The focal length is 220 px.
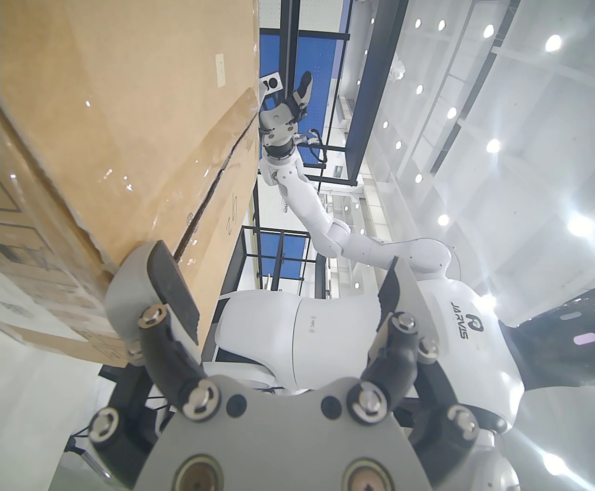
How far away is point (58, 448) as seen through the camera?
20.8cm

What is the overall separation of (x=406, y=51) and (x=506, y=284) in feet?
17.79

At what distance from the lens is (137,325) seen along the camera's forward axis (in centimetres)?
8.3

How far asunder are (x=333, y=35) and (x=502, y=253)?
4.33 m

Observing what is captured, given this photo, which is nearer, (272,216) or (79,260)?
(79,260)

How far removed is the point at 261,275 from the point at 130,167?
12.342 feet

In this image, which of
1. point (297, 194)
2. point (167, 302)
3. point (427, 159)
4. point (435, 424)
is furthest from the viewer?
point (427, 159)

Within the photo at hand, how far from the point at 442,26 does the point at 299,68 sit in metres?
4.34

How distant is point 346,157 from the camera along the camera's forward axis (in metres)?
1.09

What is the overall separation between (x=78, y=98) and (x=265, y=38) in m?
2.92

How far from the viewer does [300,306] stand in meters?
0.54

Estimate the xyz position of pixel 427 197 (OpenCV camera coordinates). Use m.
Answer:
(3.380, -1.215, 5.138)

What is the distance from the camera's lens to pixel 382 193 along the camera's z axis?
576.0cm

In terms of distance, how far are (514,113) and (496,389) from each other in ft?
17.26

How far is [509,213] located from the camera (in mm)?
3589

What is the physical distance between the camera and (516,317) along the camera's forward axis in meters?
3.44

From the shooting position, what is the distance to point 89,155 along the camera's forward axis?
67mm

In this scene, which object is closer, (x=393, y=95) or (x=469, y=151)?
(x=469, y=151)

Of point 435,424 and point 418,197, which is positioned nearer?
point 435,424

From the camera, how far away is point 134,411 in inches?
2.76

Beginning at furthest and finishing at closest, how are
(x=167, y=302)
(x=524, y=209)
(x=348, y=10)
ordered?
(x=524, y=209), (x=348, y=10), (x=167, y=302)

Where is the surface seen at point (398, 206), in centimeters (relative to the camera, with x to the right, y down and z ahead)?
(283.6, -107.7, 549.0)

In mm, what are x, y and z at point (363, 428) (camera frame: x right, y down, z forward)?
(18, 42, 50)
